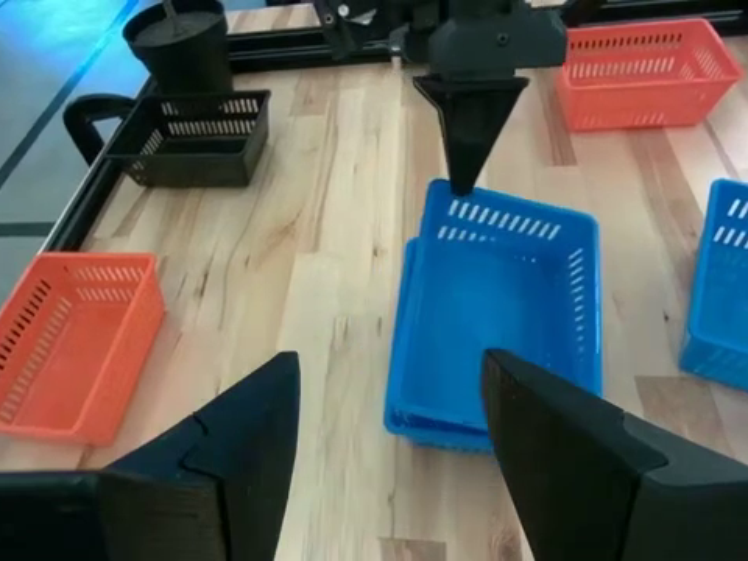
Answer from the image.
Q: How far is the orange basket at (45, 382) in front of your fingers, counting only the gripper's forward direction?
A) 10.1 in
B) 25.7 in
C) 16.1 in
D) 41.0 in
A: A
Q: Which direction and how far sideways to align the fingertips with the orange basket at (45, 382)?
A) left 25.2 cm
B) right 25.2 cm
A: A
